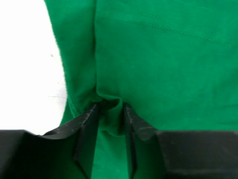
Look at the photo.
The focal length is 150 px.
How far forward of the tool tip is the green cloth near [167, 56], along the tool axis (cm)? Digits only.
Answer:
2.8
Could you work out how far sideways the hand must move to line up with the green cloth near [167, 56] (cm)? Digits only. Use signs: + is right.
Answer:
5.2
